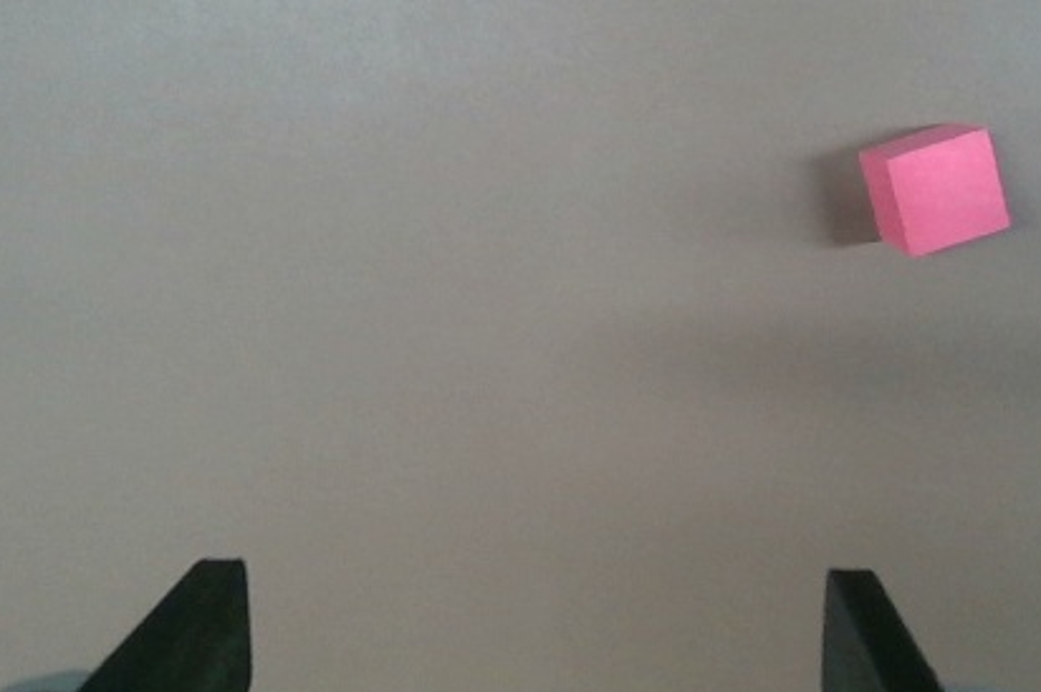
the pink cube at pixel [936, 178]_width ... 7.1 centimetres
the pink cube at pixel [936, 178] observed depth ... 55.1 centimetres
